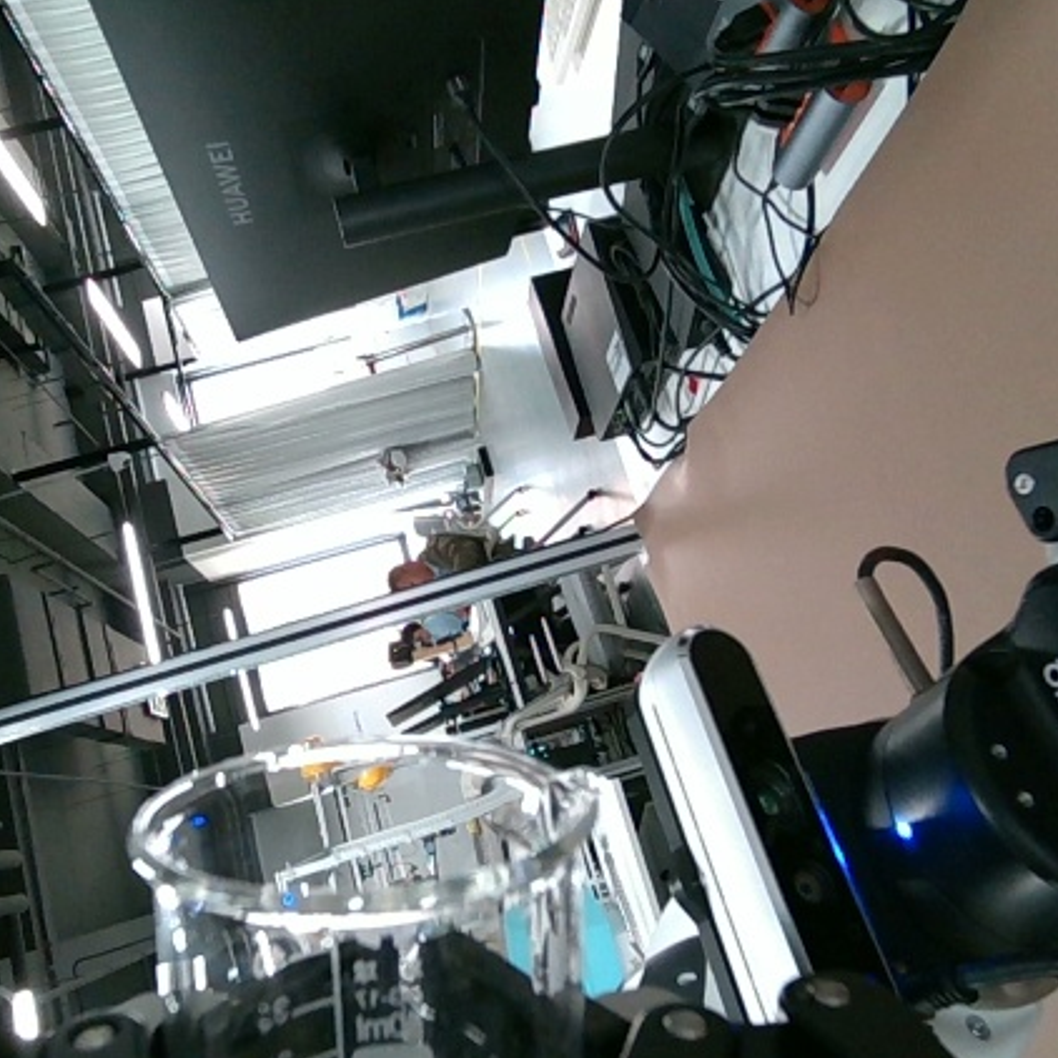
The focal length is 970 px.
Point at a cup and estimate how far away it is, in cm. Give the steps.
Location: (369, 961)
Opposite edges: (160, 958), (581, 953)
Span in the image = √((581 − 160)² + (958 − 953)²) = 421 px
Real span ≈ 4.3 cm
Depth = focal length × real span / span in the image = 970 × 4.3 / 421 = 9.9 cm
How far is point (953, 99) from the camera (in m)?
0.514
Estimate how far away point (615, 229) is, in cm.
102.0
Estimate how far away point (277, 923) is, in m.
0.092
